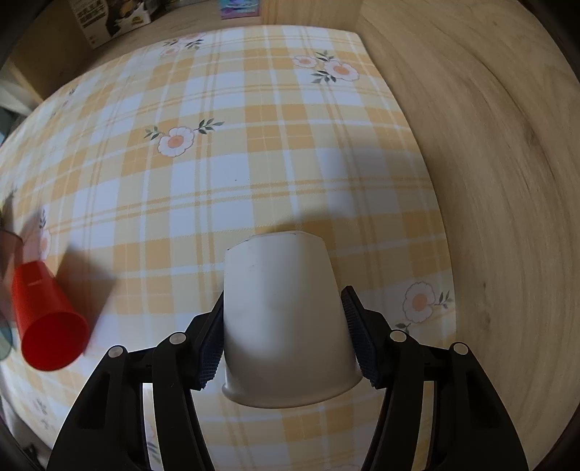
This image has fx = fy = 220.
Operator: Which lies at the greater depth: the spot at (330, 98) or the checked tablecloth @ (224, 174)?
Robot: The spot at (330, 98)
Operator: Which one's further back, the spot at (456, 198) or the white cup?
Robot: The spot at (456, 198)
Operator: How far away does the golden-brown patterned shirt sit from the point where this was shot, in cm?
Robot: Not found
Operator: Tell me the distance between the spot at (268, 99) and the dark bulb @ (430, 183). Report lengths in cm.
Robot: No dark bulb in view
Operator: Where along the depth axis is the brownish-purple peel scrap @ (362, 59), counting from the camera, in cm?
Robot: Brownish-purple peel scrap not visible
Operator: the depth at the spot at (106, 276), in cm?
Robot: Approx. 11.9 cm
